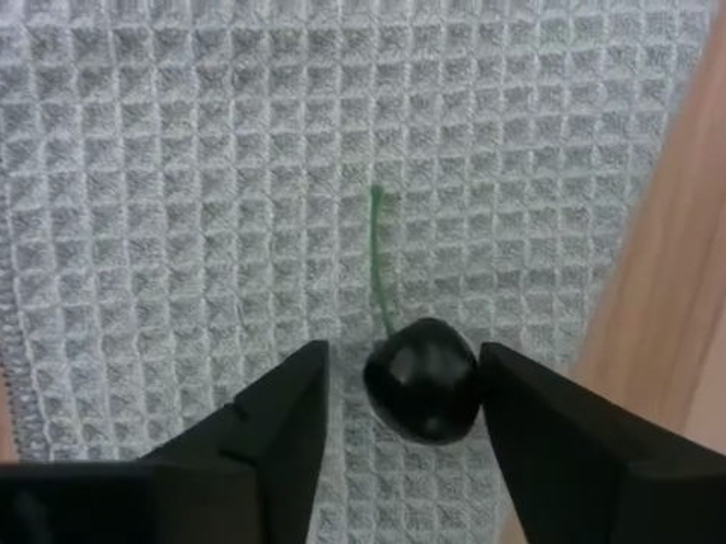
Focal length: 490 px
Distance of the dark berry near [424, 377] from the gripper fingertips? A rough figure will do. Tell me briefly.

Around 11mm, I'd say.

